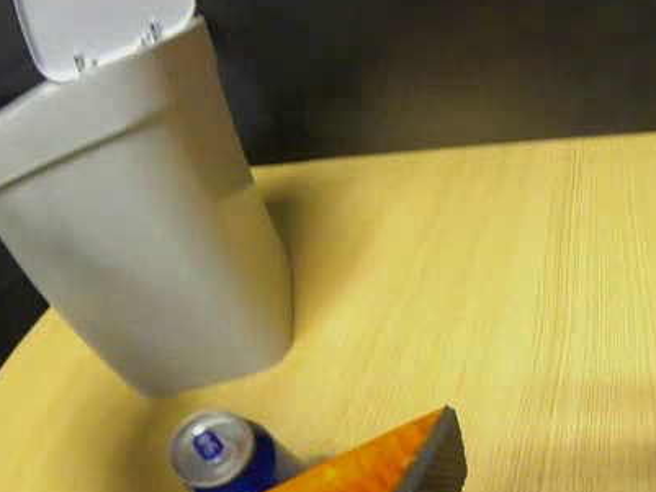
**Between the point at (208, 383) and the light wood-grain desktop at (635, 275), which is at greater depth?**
The point at (208, 383) is more distant.

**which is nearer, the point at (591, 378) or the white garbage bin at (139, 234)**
The point at (591, 378), it seems.

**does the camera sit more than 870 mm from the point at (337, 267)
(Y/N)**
N

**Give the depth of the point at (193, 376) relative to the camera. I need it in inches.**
15.3 in from the camera.

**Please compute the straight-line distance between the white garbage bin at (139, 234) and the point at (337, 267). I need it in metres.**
0.188 m

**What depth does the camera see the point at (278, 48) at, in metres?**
0.570 m.

